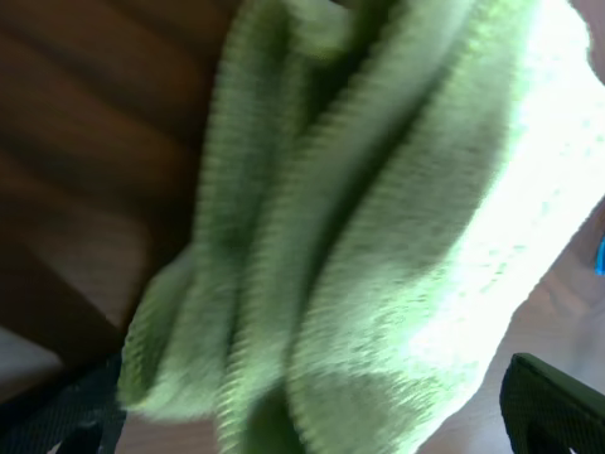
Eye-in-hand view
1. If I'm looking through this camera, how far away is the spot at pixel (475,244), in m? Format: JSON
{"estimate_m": 0.109}
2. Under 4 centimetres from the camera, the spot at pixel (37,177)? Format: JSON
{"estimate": false}
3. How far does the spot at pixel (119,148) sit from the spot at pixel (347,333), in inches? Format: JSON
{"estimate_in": 2.5}
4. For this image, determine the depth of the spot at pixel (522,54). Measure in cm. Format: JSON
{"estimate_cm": 8.4}
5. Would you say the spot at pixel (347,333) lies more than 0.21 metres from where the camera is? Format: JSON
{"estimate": false}
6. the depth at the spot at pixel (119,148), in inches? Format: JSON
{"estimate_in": 3.3}
